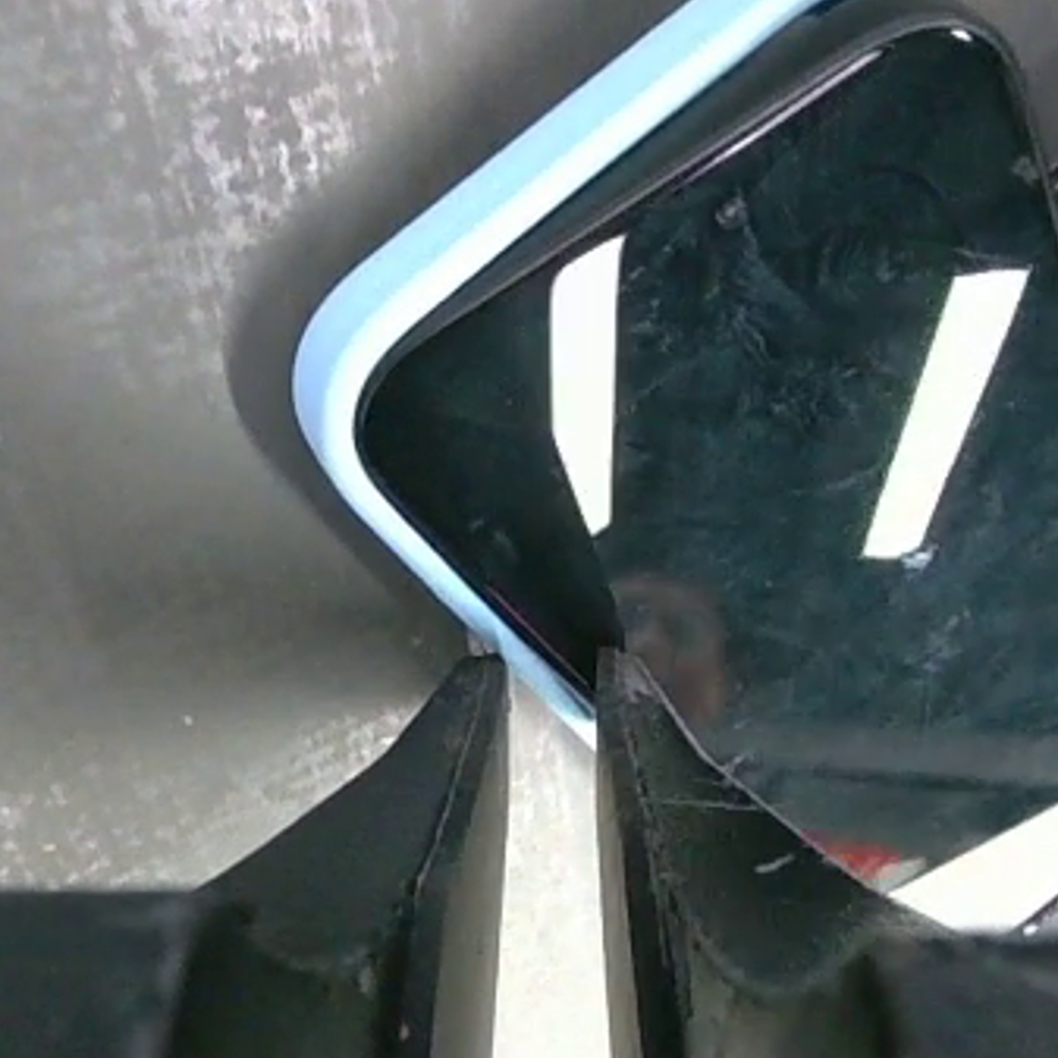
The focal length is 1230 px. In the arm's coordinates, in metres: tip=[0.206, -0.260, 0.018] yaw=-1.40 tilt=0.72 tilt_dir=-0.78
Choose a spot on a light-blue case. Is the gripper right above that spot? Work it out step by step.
Light-blue case: at (466, 246)
Going straight down, the gripper lands at: (548, 687)
Gap right in the image ≈ -0.012 m
Gap up in the image ≈ 0.057 m
Image right, in the arm's axes = (cos(yaw), sin(yaw)) = (cos(-1.40), sin(-1.40)) = (0.170, -0.985)
Image up, in the arm's axes = (-sin(yaw), cos(yaw)) = (0.985, 0.170)
Move = gap right × image right + gap up × image up = -0.012 × (0.170, -0.985) + 0.057 × (0.985, 0.170) = (0.054, 0.022) m
Target = tip + move = (0.206, -0.260) + (0.054, 0.022) = (0.260, -0.238) m
Distance to move = √(0.054² + 0.022²) = 0.058 m
Lined up (within 0.02 m)? 0.058 ≥ 0.02, so no
